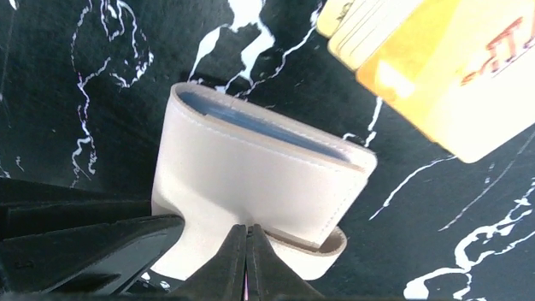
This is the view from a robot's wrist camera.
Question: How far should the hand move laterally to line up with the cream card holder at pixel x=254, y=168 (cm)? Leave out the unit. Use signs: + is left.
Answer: -0.3

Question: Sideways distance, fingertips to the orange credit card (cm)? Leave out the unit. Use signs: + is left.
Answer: -7.1

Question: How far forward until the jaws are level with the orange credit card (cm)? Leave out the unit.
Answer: 1.3

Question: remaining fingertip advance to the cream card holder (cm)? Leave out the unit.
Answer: 1.2

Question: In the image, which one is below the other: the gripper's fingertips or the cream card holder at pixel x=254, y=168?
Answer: the gripper's fingertips

